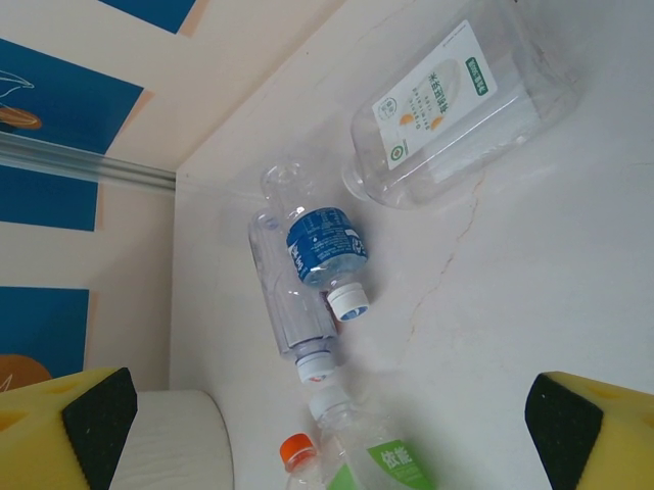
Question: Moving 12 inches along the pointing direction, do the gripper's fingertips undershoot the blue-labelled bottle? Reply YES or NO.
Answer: NO

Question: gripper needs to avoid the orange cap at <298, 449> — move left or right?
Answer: right

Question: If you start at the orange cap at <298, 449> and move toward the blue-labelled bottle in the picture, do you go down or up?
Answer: up

